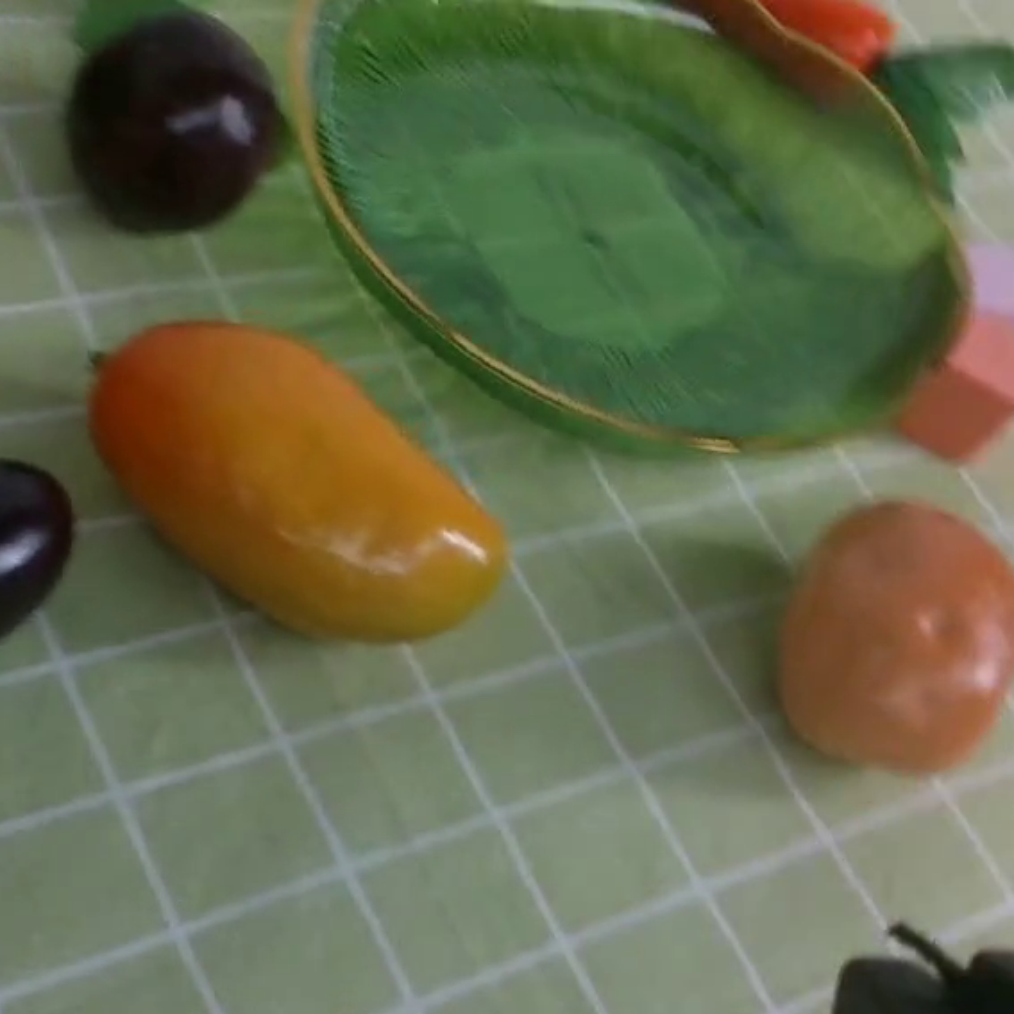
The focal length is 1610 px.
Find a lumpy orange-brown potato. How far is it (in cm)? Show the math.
Pixel: (909, 628)
Edge pixels: (856, 762), (951, 515)
Size in pixels = √((951 − 856)² + (762 − 515)²) = 265 px
Actual size ≈ 7.4 cm
Distance from the camera = focal length × actual size ÷ size in pixels = 1610 × 7.4 ÷ 265 = 45.0 cm
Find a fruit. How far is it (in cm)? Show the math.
Pixel: (279, 480)
Edge pixels: (133, 338), (435, 633)
Size in pixels = √((435 − 133)² + (633 − 338)²) = 422 px
Actual size ≈ 10.7 cm
Distance from the camera = focal length × actual size ÷ size in pixels = 1610 × 10.7 ÷ 422 = 40.8 cm
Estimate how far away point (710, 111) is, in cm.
58.1
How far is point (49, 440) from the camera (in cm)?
43.1
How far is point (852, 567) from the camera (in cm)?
44.8
